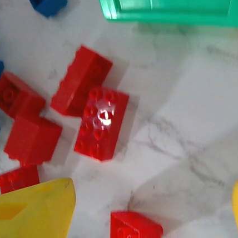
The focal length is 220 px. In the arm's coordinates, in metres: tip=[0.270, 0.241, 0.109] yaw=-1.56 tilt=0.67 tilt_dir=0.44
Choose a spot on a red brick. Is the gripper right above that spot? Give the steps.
Red brick: pixel (135, 227)
Going straight down, the gripper lands at: (189, 168)
Offset right in the picture ≈ -0.036 m
Offset up in the picture ≈ -0.042 m
Picture right, in the arm's axes = (cos(yaw), sin(yaw)) = (cos(-1.56), sin(-1.56)) = (0.011, -1.000)
Picture up, in the arm's axes = (-sin(yaw), cos(yaw)) = (1.000, 0.011)
Move = offset right * picture right + offset up * picture up = -0.036 * (0.011, -1.000) + (-0.042) * (1.000, 0.011) = (-0.042, 0.036) m
Goal = tip + move = (0.270, 0.241) + (-0.042, 0.036) = (0.228, 0.277) m
Length of the move = sqrt((-0.042)^2 + 0.036^2) = 0.055 m
Lined up (within 0.02 m)? 0.055 >= 0.02, so no
